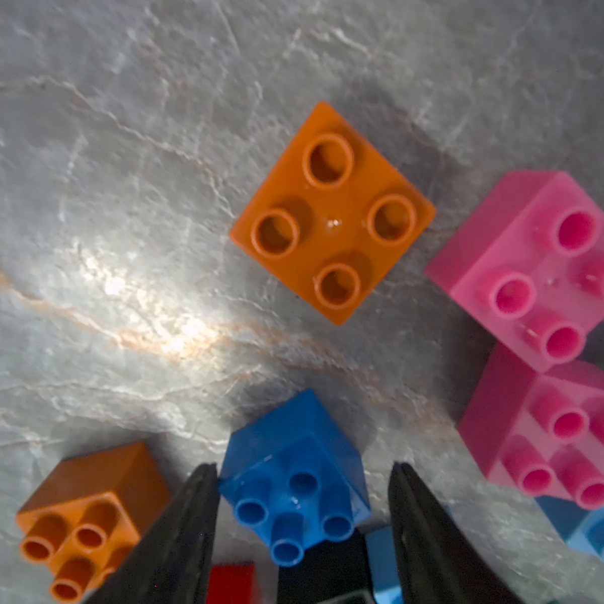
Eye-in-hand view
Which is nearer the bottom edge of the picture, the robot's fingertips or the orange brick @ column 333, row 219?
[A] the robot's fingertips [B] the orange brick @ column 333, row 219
[A] the robot's fingertips
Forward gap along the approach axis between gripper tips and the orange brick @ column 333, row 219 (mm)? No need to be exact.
6 millimetres
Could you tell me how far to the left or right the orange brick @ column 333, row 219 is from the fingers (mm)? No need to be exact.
right 6 millimetres
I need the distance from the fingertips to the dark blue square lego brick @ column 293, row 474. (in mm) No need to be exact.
12 millimetres
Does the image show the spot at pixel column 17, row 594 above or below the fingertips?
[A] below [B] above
[A] below
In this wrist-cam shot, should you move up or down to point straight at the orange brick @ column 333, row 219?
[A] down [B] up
[B] up
